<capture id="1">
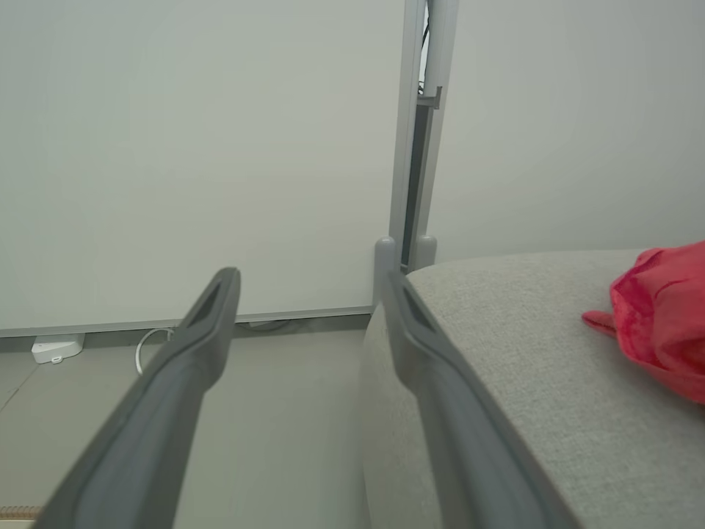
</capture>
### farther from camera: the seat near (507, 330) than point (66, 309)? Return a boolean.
False

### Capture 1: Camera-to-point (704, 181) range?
Depth: 75 centimetres.

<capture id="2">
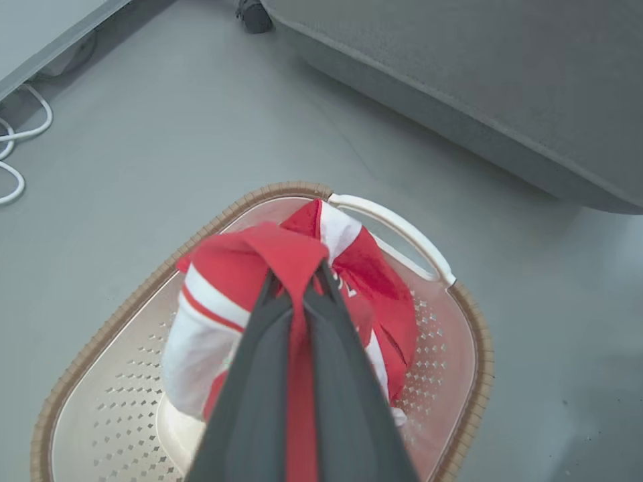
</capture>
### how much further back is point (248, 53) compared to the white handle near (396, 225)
About 29 centimetres further away.

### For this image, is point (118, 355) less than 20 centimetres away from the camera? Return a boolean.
False

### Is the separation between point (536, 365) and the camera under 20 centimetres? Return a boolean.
False

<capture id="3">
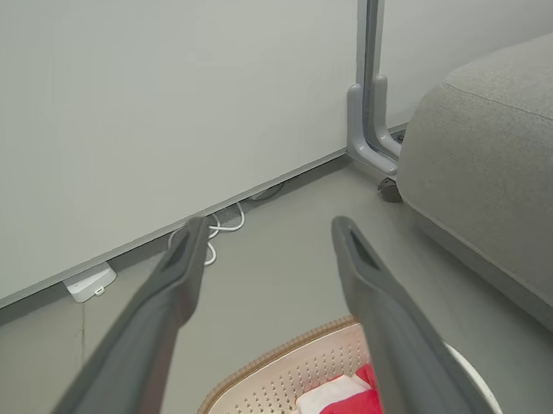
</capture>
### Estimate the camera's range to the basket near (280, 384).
It's 41 centimetres away.

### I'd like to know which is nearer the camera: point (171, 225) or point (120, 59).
Going with point (120, 59).

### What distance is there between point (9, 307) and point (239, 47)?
About 75 centimetres, straight-line.

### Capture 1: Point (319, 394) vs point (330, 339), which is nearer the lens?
I'd say point (319, 394).

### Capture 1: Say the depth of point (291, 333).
82 centimetres from the camera.

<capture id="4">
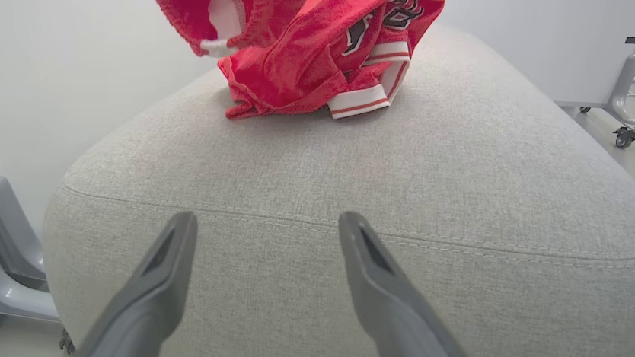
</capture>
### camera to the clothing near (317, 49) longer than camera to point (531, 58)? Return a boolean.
False

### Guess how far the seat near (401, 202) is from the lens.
28 centimetres.

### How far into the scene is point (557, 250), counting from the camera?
Depth: 25 centimetres.

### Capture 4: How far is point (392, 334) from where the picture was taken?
Roughly 7 centimetres.

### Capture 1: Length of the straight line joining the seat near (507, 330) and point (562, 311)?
Roughly 5 centimetres.

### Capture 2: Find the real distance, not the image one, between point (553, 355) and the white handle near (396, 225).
I'd say 29 centimetres.

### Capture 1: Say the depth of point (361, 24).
Estimated at 52 centimetres.

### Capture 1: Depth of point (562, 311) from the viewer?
31 centimetres, roughly.

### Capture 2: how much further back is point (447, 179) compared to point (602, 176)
The gap is 15 centimetres.

